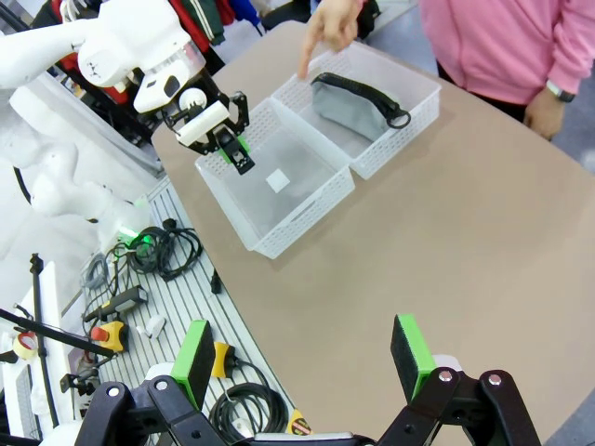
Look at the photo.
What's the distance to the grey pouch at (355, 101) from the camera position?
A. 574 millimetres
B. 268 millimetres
A. 574 millimetres
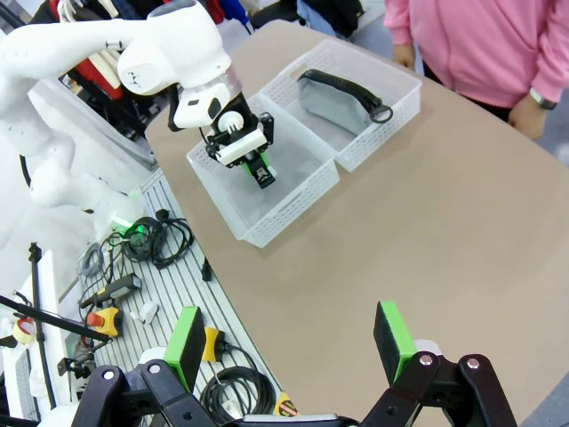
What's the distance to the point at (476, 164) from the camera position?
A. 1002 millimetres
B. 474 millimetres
B. 474 millimetres
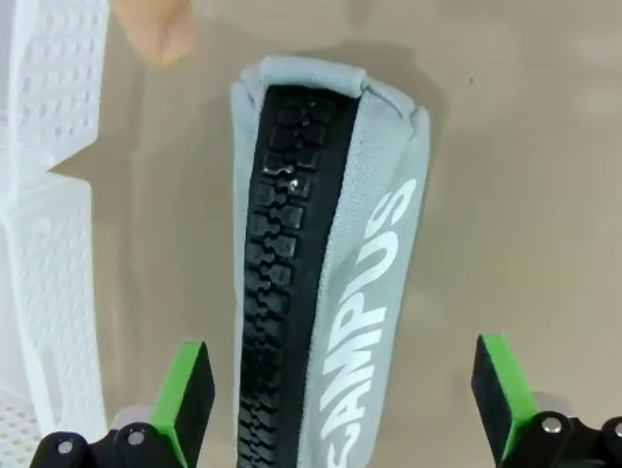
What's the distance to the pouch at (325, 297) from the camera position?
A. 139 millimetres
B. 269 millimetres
A. 139 millimetres
